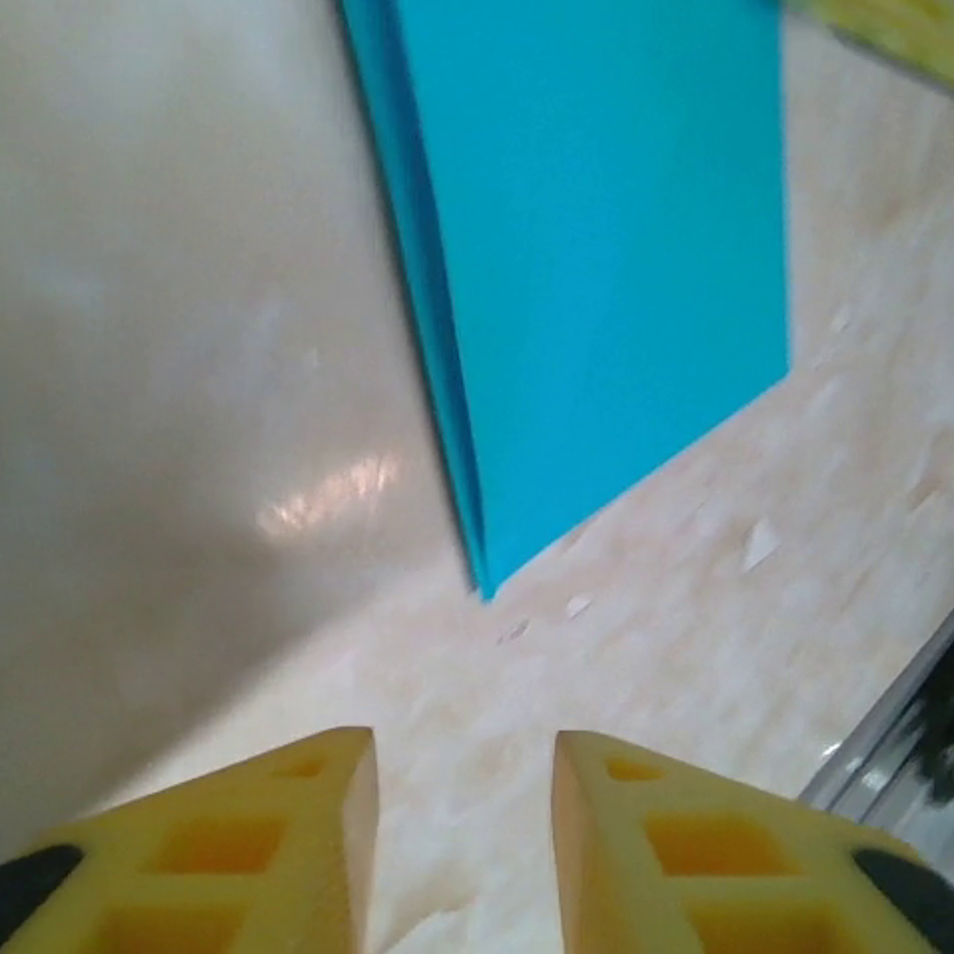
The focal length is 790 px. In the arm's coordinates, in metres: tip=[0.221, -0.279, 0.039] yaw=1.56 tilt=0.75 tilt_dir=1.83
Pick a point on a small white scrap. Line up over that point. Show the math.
Small white scrap: at (761, 543)
Going straight down, the gripper lands at: (338, 680)
Gap right in the picture ≈ 0.115 m
Gap up in the picture ≈ -0.006 m (measured in the arm's xy plane; from this camera angle, the point appears above the landing spot)
Picture right, in the arm's axes = (cos(yaw), sin(yaw)) = (cos(1.56), sin(1.56)) = (0.011, 1.000)
Picture up, in the arm's axes = (-sin(yaw), cos(yaw)) = (-1.000, 0.011)
Move = gap right × picture right + gap up × picture up = 0.115 × (0.011, 1.000) + (-0.006) × (-1.000, 0.011) = (0.007, 0.115) m
Target = tip + move = (0.221, -0.279) + (0.007, 0.115) = (0.228, -0.164) m
Distance to move = √(0.007² + 0.115²) = 0.115 m
Lined up before moving (within 0.02 m)? 0.115 ≥ 0.02, so no
